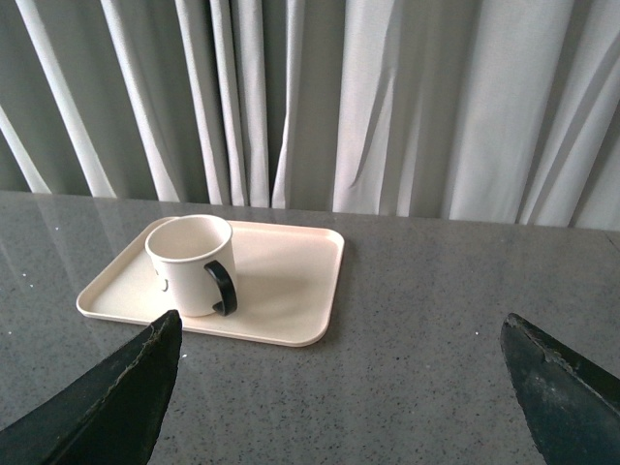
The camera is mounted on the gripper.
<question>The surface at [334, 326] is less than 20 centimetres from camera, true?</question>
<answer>no</answer>
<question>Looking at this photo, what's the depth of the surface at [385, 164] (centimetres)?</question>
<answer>57.0 centimetres</answer>
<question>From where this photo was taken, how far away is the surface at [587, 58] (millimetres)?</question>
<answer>447 millimetres</answer>
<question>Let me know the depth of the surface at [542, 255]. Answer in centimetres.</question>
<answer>54.0 centimetres</answer>
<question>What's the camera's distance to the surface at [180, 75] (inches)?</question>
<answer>23.4 inches</answer>
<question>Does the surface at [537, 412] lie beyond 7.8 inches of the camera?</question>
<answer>no</answer>
